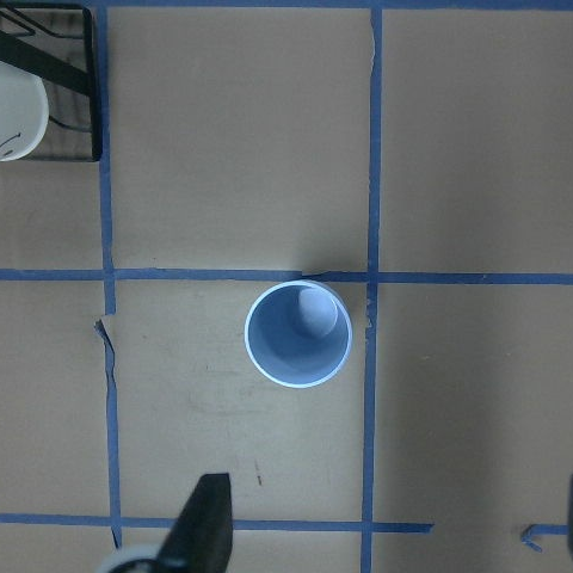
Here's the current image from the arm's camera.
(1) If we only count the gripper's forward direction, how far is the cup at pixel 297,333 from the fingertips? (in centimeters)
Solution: 34.8
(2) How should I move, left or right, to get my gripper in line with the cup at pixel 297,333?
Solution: left
